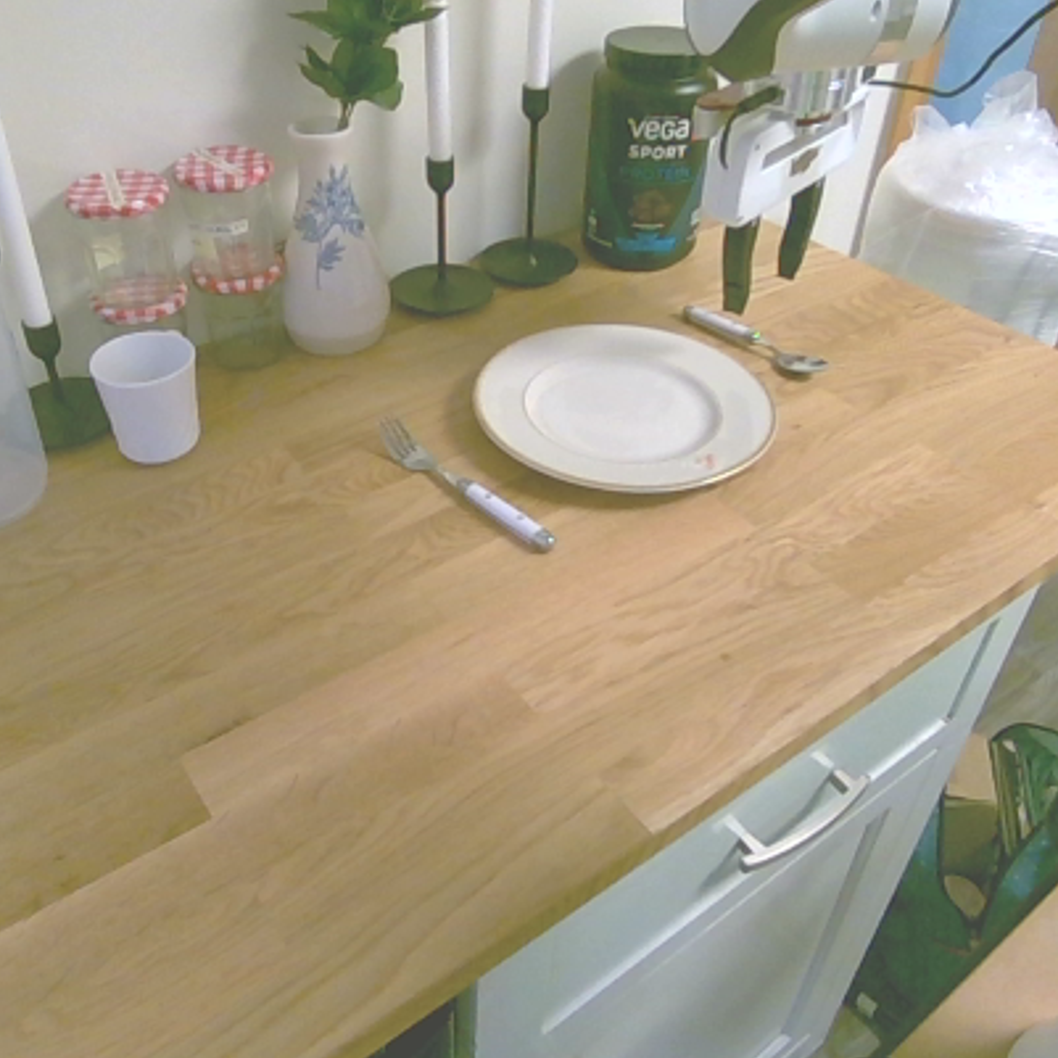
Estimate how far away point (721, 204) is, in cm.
80.6
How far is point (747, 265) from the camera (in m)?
0.870
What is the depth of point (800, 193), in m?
0.907
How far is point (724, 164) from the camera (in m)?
0.793
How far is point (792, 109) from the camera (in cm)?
79.5
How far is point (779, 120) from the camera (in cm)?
79.7
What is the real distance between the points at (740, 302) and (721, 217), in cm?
10.8
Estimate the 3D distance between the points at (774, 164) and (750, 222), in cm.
4.9
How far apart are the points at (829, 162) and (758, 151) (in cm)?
13.0
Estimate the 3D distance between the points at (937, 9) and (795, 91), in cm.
12.9
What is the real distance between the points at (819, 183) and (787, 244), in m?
0.061
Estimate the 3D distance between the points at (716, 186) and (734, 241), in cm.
7.3
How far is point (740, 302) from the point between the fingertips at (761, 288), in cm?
4.9
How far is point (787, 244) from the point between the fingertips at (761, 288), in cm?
5.0
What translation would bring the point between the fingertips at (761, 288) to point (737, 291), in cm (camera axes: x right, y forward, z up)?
-3.3, -3.9, -0.9
